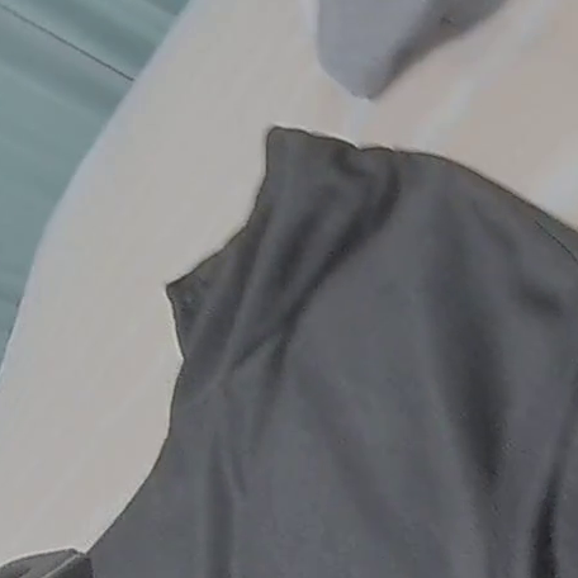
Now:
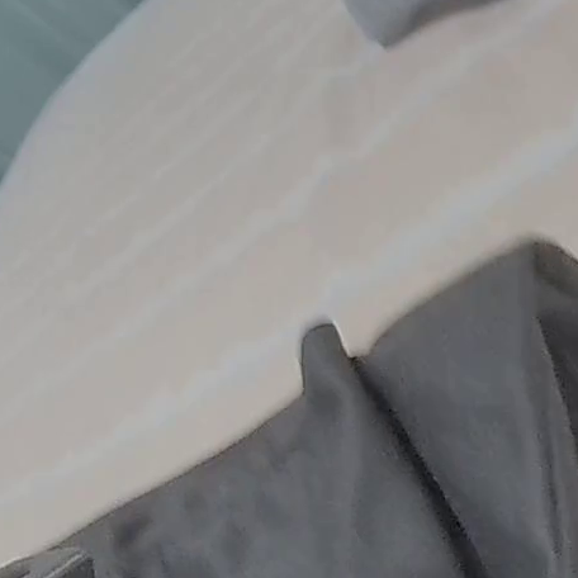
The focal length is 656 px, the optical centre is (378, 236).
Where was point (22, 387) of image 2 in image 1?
[81, 524]
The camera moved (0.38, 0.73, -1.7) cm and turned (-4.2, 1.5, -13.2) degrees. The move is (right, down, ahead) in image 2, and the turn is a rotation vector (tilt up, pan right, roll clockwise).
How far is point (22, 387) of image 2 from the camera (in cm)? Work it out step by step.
Match in image 1: (81, 524)
Lens distortion: too large to triangulate
Depth by eye ≈ 42.6 cm
